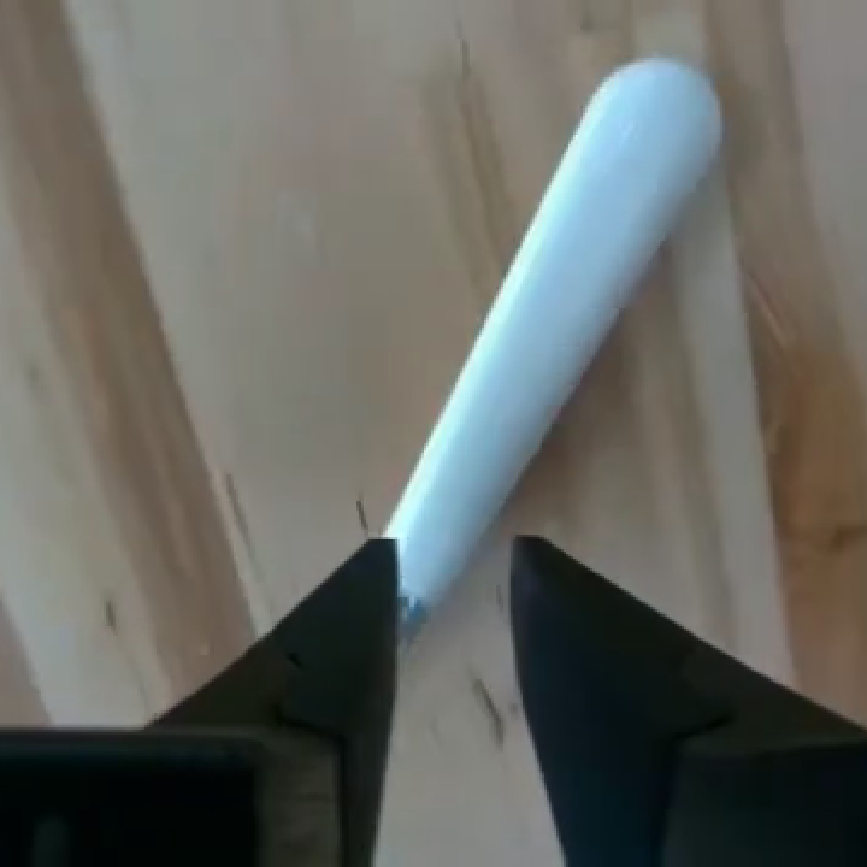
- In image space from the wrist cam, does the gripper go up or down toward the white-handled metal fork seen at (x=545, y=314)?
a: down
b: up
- b: up
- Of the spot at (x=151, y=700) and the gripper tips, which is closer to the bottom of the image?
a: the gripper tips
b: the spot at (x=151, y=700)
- b: the spot at (x=151, y=700)
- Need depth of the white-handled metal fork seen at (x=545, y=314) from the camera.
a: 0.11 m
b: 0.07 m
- a: 0.11 m
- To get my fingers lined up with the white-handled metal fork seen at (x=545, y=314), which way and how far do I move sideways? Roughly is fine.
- Right: 0.01 m.
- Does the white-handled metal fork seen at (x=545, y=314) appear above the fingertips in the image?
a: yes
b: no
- a: yes
